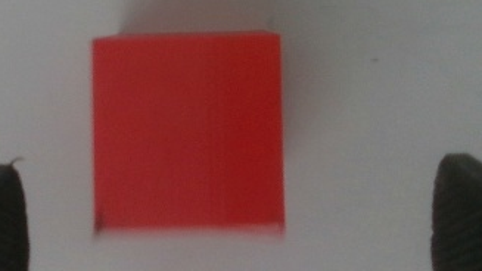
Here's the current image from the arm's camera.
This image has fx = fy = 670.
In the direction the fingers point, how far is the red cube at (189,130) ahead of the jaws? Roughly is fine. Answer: ~0.06 metres
